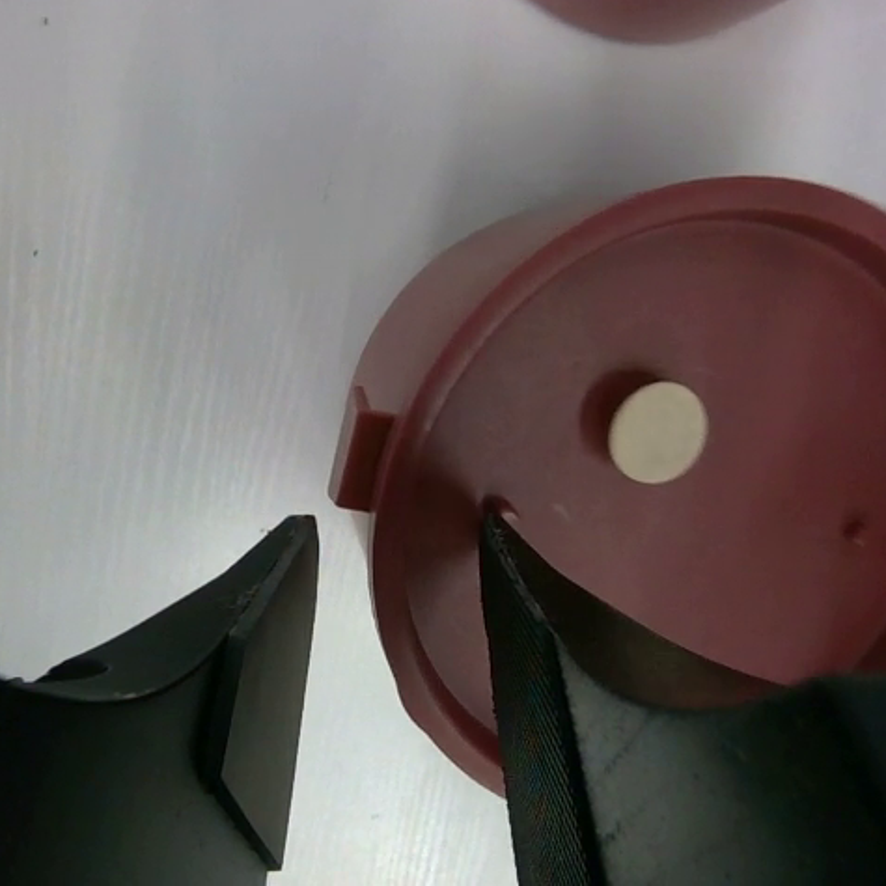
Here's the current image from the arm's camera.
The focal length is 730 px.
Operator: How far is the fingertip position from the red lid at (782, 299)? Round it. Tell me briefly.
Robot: Right now, the red lid at (782, 299) is 0.09 m from the gripper tips.
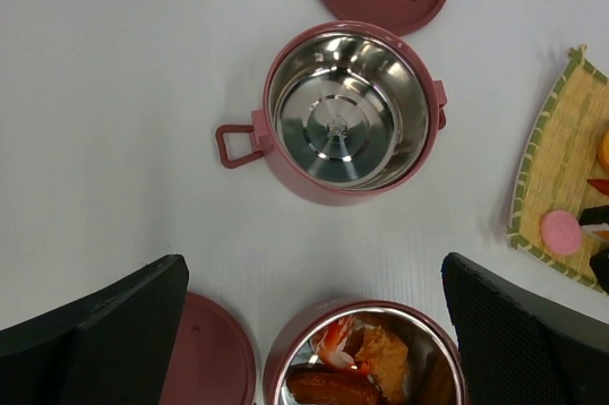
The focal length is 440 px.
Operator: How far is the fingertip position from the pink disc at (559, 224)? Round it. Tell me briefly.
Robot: Right now, the pink disc at (559, 224) is 0.36 m from the gripper tips.
